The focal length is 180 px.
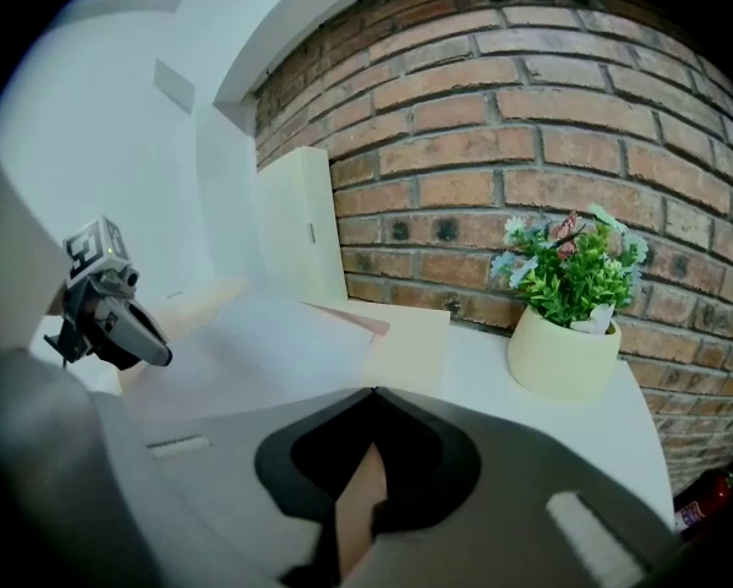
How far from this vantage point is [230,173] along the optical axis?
462mm

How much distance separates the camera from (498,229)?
0.673 feet

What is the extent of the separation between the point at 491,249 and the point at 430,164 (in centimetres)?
15.0

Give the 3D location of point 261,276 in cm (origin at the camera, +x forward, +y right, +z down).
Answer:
(61.6, -37.8, -6.4)

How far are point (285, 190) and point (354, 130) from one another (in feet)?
0.57

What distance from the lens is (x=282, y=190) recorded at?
0.33 meters

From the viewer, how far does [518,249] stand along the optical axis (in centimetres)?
19.6

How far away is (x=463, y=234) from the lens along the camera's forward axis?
0.24 metres

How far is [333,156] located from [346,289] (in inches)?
11.32

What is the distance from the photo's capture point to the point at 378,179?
28.6 centimetres

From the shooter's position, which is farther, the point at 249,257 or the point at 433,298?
the point at 249,257

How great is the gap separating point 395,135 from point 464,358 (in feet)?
1.15

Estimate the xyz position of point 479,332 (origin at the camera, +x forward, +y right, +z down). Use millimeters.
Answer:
(258, 176, 61)

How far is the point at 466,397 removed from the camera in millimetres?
166

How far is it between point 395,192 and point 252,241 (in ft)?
1.73

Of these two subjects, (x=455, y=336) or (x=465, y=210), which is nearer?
(x=465, y=210)

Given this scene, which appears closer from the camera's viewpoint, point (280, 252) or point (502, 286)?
point (502, 286)

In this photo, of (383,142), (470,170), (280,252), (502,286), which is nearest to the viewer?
(470,170)

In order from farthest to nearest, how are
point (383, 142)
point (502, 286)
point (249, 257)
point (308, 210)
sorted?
point (249, 257), point (308, 210), point (383, 142), point (502, 286)

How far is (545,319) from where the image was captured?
5.20 inches

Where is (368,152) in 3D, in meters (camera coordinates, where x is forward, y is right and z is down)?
(0.278, 0.002, -0.247)

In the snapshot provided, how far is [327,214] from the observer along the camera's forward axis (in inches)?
13.51

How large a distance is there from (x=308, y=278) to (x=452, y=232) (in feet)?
0.96
